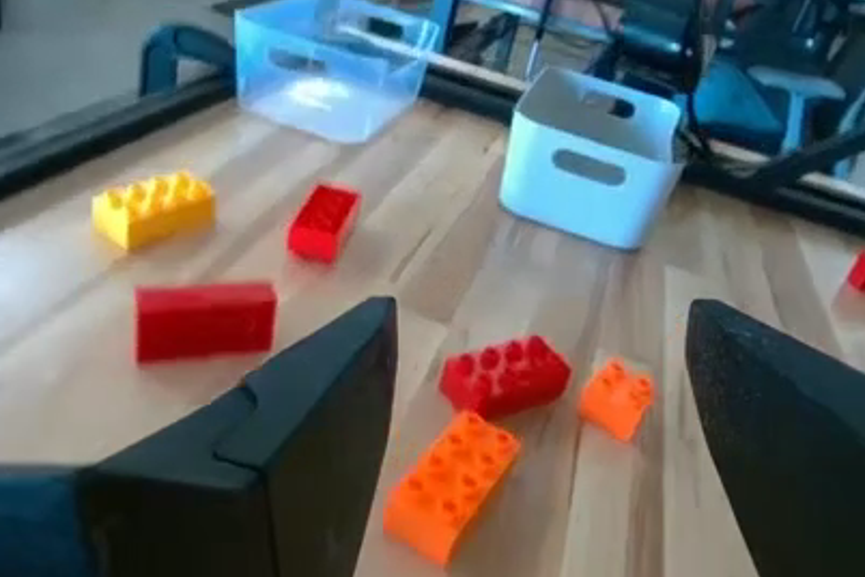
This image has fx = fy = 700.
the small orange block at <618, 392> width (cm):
3.0
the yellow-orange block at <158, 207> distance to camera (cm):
41.2
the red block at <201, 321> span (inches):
2.4
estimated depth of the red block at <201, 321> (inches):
13.0
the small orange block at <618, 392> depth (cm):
36.5
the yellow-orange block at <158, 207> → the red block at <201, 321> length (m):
0.116
